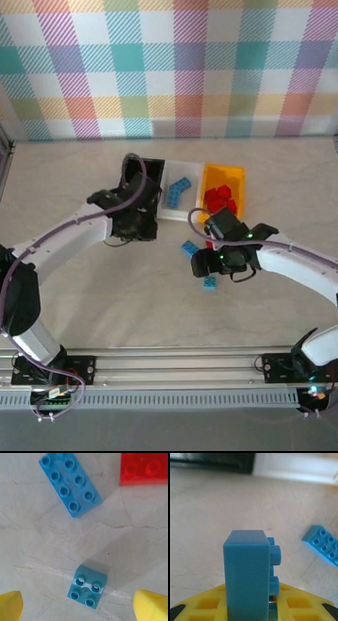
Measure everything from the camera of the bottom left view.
The Euclidean distance from the gripper fingertips to the red lego at (149, 467) is 10.9 cm.
Only counting the approach direction, the long blue lego at (70, 483) is forward of the fingertip plane by 7.3 cm.
The left/right gap between the gripper fingers and the small blue lego at (87, 583) measures 1.0 cm right.
The forward distance from the fingertips along the approach axis to the small blue lego at (87, 583) is 4.1 cm.
The sideways correction needed to align the end effector with the long blue lego at (70, 483) is 0.6 cm left.
